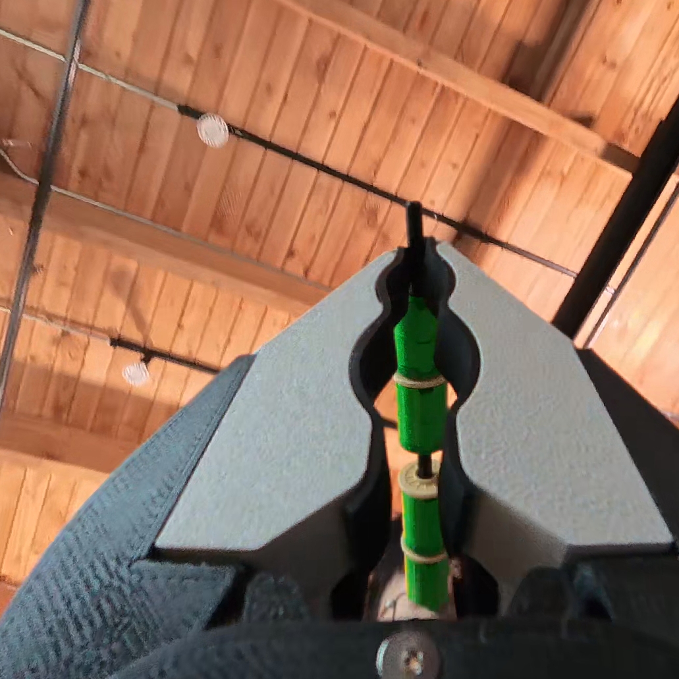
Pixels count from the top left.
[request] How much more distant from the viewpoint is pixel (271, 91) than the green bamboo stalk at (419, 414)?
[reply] Approximately 2.24 meters.
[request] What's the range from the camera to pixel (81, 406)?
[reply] Approximately 3.17 meters.
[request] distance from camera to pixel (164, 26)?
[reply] Approximately 2.29 meters.
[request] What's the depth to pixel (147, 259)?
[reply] Approximately 2.47 meters.
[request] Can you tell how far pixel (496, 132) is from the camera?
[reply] Approximately 2.43 meters.
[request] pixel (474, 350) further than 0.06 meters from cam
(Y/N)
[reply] Y.
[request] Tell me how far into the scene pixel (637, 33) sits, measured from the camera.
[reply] Approximately 2.20 meters.
